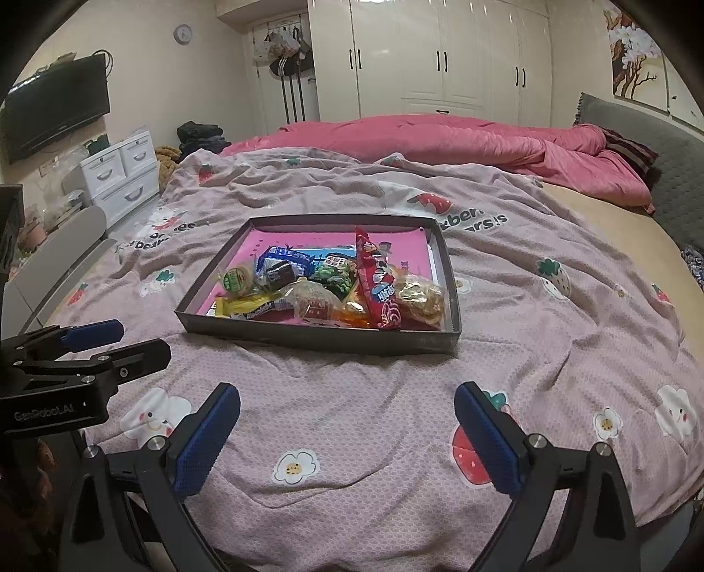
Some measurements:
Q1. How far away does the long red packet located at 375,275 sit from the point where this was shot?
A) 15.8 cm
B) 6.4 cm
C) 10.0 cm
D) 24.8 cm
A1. D

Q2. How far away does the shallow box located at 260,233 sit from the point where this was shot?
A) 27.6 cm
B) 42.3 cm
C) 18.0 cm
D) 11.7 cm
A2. B

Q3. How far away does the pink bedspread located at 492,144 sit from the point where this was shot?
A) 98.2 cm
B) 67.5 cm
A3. B

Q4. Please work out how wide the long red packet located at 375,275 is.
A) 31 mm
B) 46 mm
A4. A

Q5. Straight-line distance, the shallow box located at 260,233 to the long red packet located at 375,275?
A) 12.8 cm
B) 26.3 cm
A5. B

